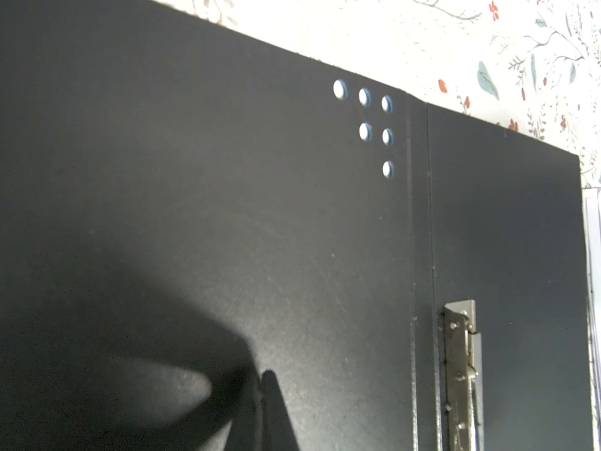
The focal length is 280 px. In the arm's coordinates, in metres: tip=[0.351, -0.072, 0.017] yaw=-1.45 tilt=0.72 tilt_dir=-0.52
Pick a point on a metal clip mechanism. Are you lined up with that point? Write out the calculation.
Metal clip mechanism: pixel (461, 336)
Where the gripper would land if lowered straight down: (250, 383)
Error right in the image ≈ 0.122 m
Error up in the image ≈ 0.000 m
Image right, in the arm's axes = (cos(yaw), sin(yaw)) = (cos(-1.45), sin(-1.45)) = (0.121, -0.993)
Image up, in the arm's axes = (-sin(yaw), cos(yaw)) = (0.993, 0.121)
Move = error right * image right + error up * image up = 0.122 * (0.121, -0.993) + 0.000 * (0.993, 0.121) = (0.015, -0.121) m
Target = tip + move = (0.351, -0.072) + (0.015, -0.121) = (0.366, -0.193) m
Distance to move = sqrt(0.015^2 + (-0.121)^2) = 0.122 m
Lined up (within 0.02 m)? 0.122 >= 0.02, so no
